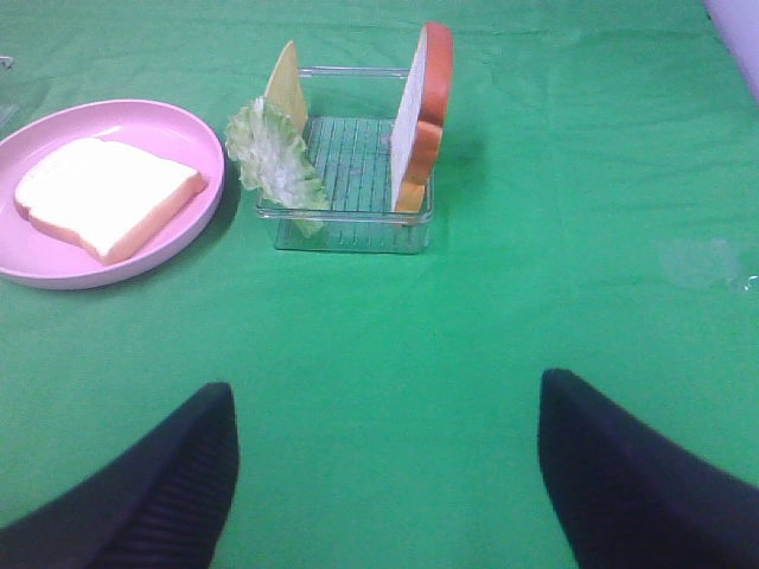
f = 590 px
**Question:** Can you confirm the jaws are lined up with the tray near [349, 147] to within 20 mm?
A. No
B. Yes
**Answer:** A. No

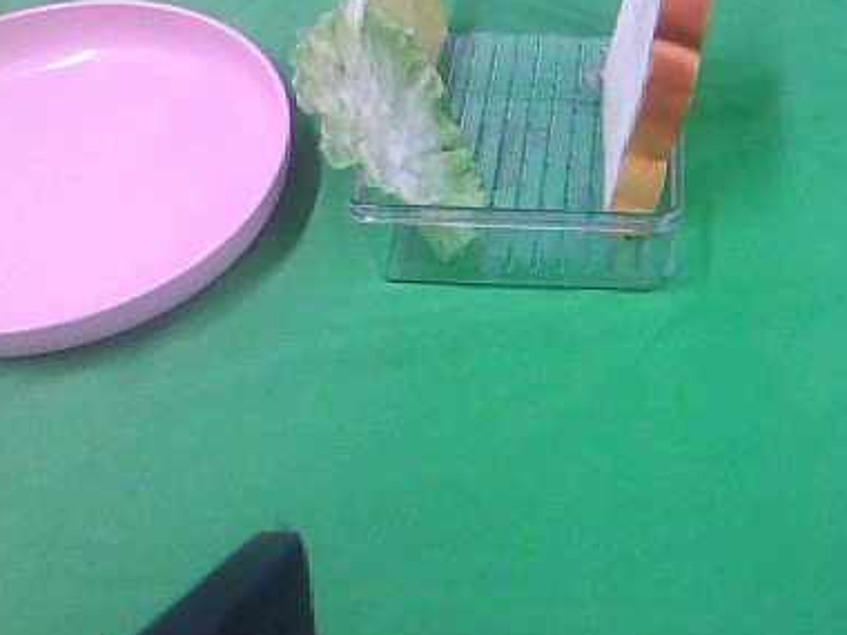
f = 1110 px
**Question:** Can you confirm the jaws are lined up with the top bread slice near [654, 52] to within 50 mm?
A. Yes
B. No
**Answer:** A. Yes

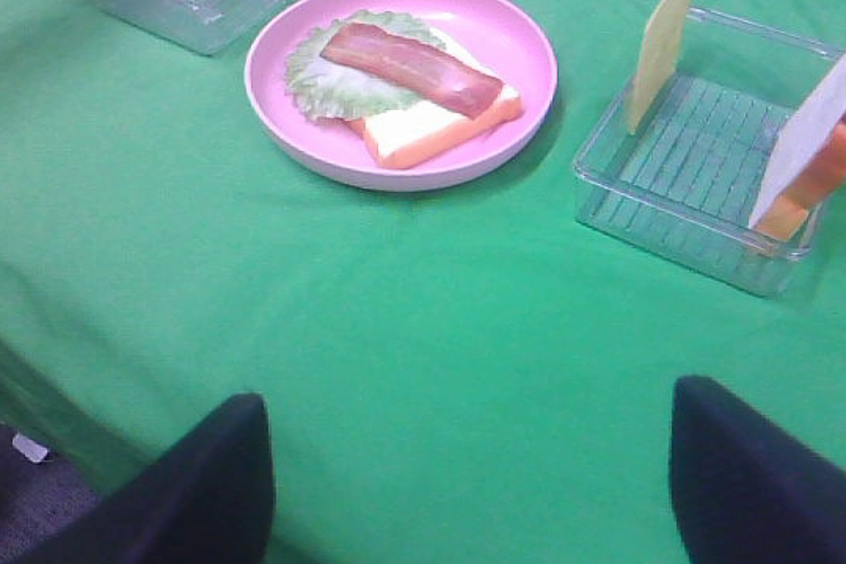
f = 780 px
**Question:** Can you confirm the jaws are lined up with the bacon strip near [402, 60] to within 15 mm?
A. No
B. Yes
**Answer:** A. No

